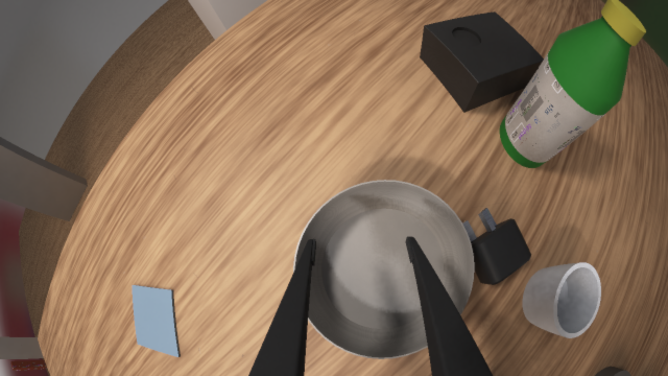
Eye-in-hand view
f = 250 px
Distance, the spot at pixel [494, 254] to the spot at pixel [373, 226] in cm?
9.8

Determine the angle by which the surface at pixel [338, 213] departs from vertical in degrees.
19

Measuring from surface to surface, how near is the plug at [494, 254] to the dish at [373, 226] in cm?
1.0

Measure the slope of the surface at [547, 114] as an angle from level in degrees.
90

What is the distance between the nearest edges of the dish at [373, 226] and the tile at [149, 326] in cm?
15.9

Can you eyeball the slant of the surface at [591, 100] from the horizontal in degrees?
90

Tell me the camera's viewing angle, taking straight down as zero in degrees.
20

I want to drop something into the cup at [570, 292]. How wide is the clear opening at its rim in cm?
5.1

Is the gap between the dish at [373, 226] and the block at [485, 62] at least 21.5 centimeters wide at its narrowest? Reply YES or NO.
NO

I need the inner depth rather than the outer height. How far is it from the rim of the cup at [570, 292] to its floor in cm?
4.1

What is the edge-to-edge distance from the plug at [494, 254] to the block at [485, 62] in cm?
9.9

